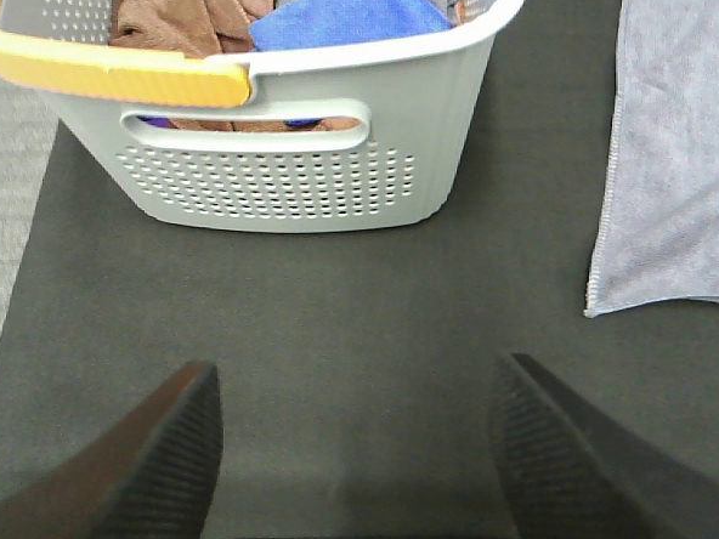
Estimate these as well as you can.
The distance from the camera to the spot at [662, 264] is 39.8 cm.
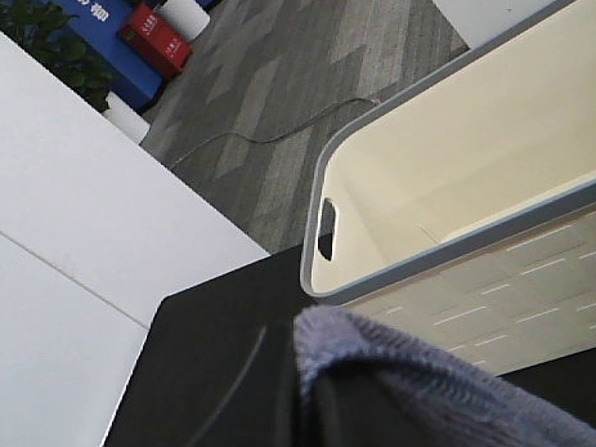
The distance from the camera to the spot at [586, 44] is 59.2 cm.
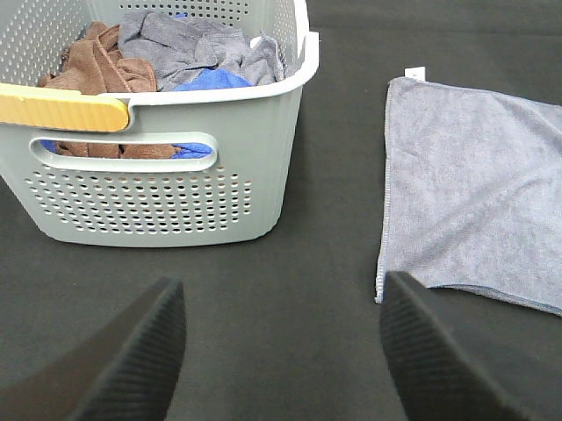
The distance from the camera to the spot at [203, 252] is 40.8 cm.
